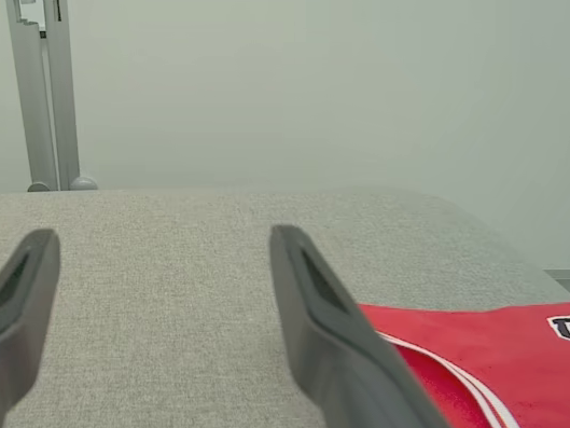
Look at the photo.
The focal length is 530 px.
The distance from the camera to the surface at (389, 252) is 17.1 in.
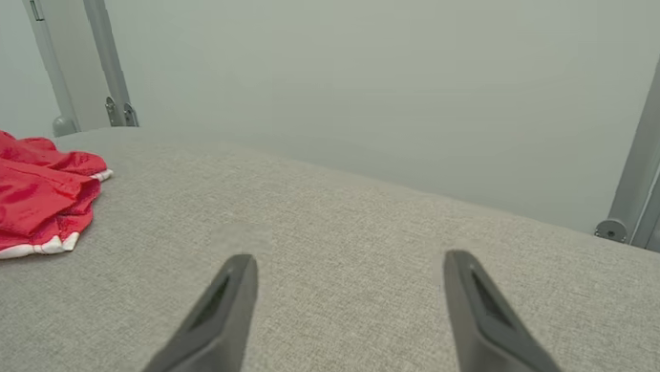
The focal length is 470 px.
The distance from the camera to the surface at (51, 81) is 37.2 in.
